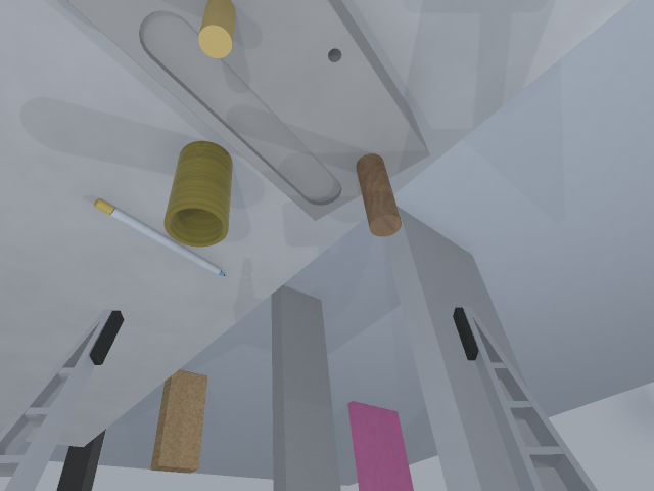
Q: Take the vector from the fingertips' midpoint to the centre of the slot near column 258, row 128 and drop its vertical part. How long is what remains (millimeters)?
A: about 23 millimetres
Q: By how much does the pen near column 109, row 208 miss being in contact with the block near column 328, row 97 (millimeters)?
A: about 137 millimetres
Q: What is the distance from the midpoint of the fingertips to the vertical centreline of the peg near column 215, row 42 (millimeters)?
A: about 49 millimetres
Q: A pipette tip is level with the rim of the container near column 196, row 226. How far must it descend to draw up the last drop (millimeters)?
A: about 63 millimetres
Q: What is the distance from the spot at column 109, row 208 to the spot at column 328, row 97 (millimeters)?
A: about 208 millimetres
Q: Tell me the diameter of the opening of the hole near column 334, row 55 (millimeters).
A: about 7 millimetres
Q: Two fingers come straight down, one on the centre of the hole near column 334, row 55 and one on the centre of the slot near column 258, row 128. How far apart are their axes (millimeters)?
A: about 58 millimetres
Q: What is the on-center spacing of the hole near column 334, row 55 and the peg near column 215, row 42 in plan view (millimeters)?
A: about 57 millimetres
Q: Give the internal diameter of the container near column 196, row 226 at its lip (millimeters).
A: about 34 millimetres
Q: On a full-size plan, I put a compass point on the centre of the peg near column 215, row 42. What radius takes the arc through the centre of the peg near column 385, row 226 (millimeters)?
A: about 120 millimetres
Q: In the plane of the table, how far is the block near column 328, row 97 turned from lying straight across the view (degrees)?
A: about 55°
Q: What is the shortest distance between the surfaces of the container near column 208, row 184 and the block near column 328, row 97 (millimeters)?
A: about 33 millimetres
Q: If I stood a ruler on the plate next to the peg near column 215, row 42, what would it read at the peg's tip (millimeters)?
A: about 32 millimetres
